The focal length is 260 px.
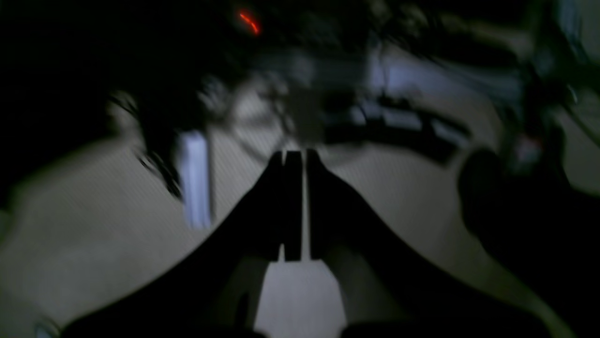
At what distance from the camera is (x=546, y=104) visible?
53.8 centimetres

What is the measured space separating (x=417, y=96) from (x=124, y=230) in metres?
0.800

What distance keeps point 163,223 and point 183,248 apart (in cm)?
9.4

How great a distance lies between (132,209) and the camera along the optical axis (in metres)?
0.662

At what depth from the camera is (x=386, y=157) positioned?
2.084ft

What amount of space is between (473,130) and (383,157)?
216 millimetres

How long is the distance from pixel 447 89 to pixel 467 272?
554 millimetres

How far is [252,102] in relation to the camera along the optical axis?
1.913 feet

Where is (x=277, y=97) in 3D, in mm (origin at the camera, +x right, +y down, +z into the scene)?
(-54, -162, 582)

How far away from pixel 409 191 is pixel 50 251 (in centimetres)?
98.2

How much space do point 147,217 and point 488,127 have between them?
881 millimetres

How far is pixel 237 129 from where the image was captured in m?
0.605

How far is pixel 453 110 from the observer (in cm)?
58.2

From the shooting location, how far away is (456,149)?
2.029ft

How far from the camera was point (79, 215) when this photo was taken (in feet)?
2.159

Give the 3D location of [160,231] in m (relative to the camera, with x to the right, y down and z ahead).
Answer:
(-0.381, 0.169, 0.695)

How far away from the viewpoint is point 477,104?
57.9 centimetres

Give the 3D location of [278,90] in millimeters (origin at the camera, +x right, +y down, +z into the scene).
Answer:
(-50, -175, 576)
